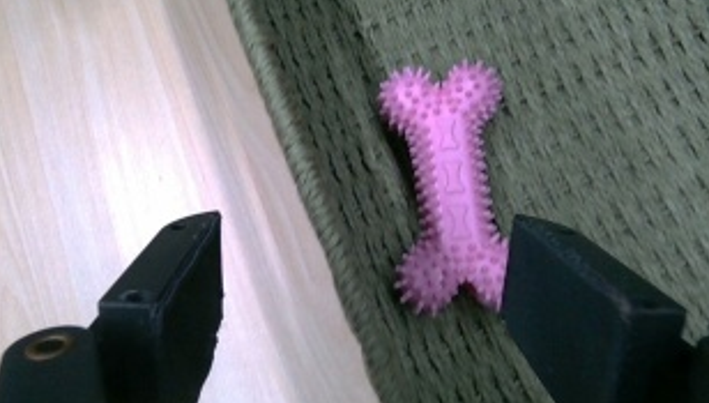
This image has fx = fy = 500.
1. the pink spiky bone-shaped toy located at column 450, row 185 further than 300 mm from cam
no
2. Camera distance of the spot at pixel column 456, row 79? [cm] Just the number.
24.2
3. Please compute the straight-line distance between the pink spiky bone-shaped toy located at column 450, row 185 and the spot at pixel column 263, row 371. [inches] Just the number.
5.0
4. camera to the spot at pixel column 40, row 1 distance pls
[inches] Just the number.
11.9
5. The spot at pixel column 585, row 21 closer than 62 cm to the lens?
yes
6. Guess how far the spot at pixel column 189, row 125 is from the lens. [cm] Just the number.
27.7
